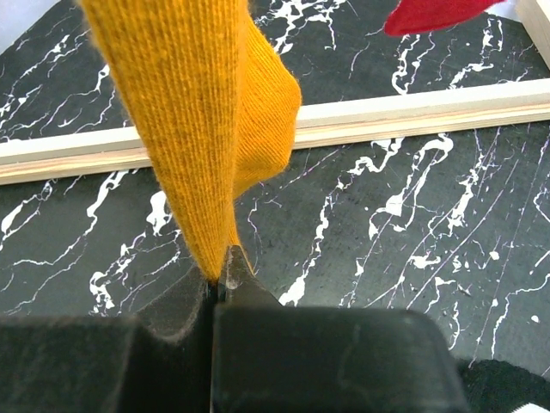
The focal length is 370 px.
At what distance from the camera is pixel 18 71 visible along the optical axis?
14.16 inches

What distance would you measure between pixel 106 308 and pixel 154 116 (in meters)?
0.248

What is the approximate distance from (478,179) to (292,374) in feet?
1.109

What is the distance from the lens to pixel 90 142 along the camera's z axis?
275 mm

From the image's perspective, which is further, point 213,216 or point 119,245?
point 119,245

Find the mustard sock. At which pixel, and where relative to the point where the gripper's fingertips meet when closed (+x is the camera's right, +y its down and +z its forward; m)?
(202,113), offset (0.009, -0.036, -0.081)

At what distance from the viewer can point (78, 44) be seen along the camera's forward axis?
1.236 ft

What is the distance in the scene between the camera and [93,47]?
37.5 cm

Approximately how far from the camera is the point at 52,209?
298mm

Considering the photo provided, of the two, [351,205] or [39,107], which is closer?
[351,205]

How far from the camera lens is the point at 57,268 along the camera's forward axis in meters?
0.278

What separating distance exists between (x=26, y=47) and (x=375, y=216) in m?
0.394

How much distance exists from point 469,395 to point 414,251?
10.0 cm

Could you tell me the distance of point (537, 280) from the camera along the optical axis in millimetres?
289

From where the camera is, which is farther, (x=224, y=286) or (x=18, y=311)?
(x=18, y=311)

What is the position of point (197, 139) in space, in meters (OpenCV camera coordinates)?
(-0.015, -0.013, 0.069)

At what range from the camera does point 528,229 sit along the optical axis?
0.306 meters

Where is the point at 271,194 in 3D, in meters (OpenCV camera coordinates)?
(-0.003, -0.010, 0.310)
